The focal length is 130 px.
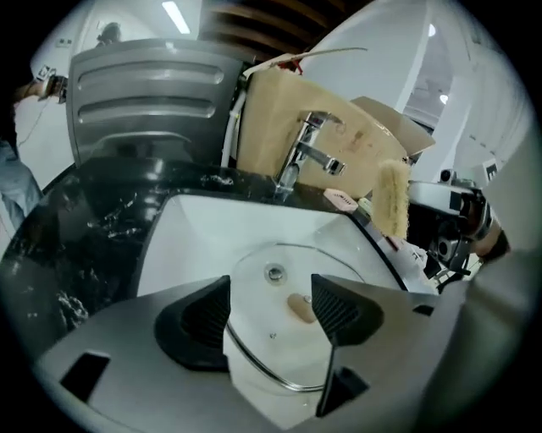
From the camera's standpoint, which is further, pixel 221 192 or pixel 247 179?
pixel 247 179

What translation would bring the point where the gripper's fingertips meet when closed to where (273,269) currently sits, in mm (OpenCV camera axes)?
(-3, 84, 195)

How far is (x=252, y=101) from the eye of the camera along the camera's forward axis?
0.257 meters

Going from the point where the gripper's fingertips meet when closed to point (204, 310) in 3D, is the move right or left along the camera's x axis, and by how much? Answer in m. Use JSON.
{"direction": "left", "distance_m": 0.043}

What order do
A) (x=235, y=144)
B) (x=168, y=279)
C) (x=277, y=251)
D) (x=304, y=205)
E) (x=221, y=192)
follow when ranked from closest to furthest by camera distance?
1. (x=168, y=279)
2. (x=221, y=192)
3. (x=304, y=205)
4. (x=277, y=251)
5. (x=235, y=144)

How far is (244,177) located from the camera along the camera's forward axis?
0.276m

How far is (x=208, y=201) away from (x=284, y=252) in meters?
0.233

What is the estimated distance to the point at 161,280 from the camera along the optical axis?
4.44 inches

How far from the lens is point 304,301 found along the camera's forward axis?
0.815ft

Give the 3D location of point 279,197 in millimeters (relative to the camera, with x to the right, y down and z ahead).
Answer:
(16, -36, 262)

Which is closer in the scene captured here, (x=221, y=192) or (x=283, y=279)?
(x=221, y=192)

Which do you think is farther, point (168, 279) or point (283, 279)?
point (283, 279)

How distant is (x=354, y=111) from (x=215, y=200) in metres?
0.365

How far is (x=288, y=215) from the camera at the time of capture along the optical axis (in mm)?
289

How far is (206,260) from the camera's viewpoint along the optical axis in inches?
8.43

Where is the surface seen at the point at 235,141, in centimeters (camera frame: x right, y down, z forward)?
(-12.1, -24.6, 38.7)

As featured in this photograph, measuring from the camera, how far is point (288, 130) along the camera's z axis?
255mm

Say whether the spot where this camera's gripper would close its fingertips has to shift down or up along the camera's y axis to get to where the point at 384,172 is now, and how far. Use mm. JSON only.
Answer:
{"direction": "up", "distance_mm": 103}

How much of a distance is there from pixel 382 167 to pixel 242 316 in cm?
29.8

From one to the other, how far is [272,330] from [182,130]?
516mm

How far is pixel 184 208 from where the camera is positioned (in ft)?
0.663

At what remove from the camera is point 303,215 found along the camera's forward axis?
0.303 m

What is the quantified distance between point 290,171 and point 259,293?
0.270 m

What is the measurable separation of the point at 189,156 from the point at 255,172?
0.219m

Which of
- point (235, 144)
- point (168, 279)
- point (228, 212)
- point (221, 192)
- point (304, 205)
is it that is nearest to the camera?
point (168, 279)

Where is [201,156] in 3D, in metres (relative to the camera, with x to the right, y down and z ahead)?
(-0.220, -0.185, 0.353)

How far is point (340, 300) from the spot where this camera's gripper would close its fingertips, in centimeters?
6.3
